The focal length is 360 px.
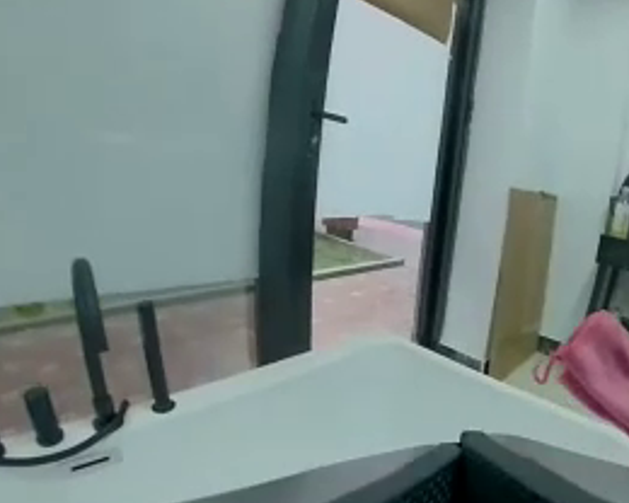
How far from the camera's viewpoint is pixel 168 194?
1.004m

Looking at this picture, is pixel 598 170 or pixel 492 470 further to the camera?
pixel 598 170

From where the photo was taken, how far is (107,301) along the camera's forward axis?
96.9 cm

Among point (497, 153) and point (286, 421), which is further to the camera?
point (497, 153)

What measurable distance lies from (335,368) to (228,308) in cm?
53.6

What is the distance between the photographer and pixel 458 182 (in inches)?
58.96

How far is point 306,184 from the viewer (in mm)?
1195

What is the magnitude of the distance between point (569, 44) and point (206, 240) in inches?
73.98

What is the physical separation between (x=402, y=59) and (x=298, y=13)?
44.8 cm

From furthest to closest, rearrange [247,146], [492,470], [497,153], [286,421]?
[497,153] > [247,146] > [286,421] > [492,470]

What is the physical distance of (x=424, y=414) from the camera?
0.736m

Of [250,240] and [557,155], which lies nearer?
[250,240]

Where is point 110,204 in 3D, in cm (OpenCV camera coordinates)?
(-51.2, -11.5, 92.9)

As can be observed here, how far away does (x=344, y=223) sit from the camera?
1.360 m

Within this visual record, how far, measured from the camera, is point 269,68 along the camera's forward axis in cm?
107.3

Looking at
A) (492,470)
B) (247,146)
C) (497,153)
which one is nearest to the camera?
(492,470)

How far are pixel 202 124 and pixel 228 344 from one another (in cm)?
66.7

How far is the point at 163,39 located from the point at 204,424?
88.8 cm

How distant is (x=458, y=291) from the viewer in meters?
1.570

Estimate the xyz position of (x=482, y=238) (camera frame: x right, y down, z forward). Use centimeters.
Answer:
(70.6, -6.2, 144.6)

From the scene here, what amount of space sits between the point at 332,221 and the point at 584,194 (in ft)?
4.128

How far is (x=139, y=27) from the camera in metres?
0.861

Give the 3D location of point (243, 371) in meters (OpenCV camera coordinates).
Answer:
(-0.252, 0.398, 1.260)
